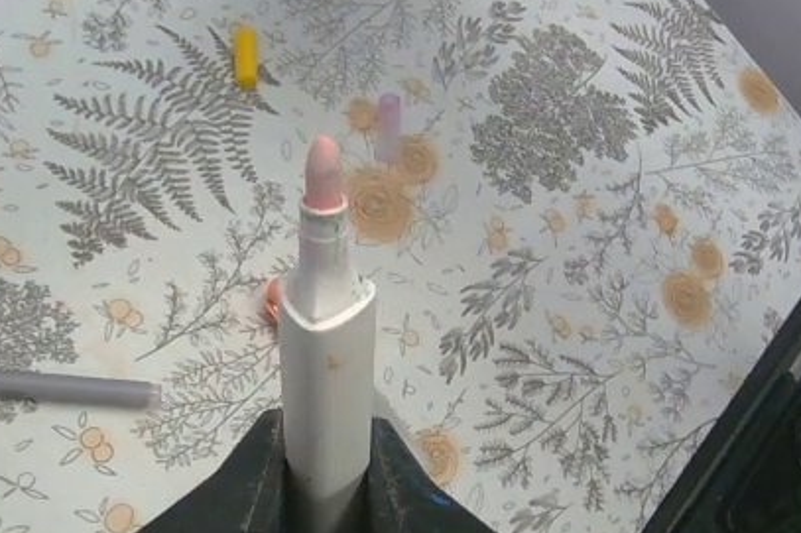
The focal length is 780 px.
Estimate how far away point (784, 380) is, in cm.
50.5
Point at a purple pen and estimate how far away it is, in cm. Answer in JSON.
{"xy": [28, 384], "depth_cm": 32.4}
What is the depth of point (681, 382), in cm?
47.3
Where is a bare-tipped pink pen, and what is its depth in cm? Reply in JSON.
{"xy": [325, 321], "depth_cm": 9.2}
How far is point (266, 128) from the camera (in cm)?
41.4
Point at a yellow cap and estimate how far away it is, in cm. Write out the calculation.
Position in the image: (245, 50)
Edge pixels: (246, 26), (246, 89)
Size in pixels = 89 - 26 = 63 px
Physical size ≈ 3.5 cm
Depth = focal length * physical size / size in pixels = 780 * 3.5 / 63 = 43.3 cm
